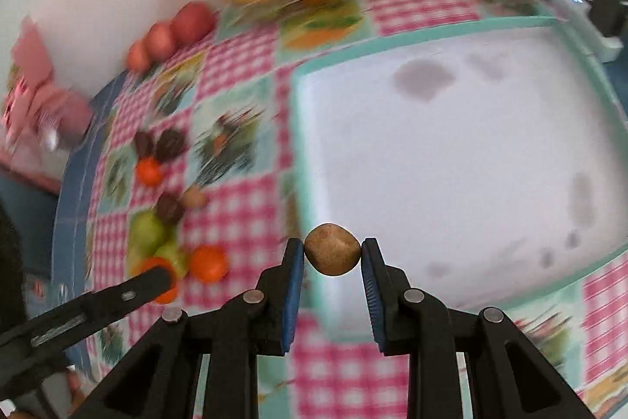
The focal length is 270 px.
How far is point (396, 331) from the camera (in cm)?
6.5
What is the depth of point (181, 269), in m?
0.215
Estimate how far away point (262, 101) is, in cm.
27.4
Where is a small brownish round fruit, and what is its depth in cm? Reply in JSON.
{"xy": [331, 248], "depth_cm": 11.2}
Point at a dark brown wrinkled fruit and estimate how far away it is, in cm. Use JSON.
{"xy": [169, 209], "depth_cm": 23.8}
